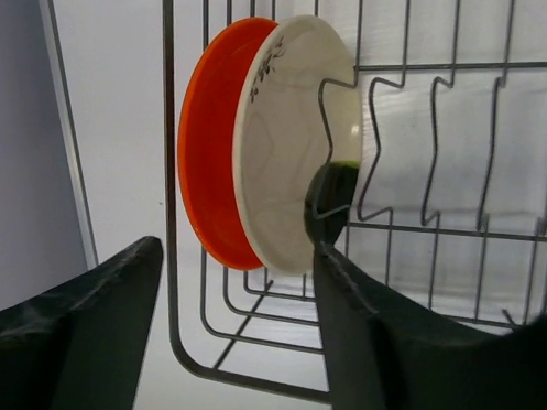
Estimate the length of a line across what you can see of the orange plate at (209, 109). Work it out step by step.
Real size ≈ 12.0 cm
Edges: (215, 257), (231, 24)
Apparent size = sqrt((231 - 215)^2 + (257 - 24)^2) = 234 px
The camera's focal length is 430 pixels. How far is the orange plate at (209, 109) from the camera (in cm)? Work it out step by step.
Depth = focal length * real size / apparent size = 430 * 12.0 / 234 = 22.1 cm
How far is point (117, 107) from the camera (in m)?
0.377
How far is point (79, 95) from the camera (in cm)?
38.7
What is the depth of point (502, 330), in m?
0.309
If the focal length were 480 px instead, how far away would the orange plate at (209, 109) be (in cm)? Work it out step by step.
Depth = focal length * real size / apparent size = 480 * 12.0 / 234 = 24.6 cm
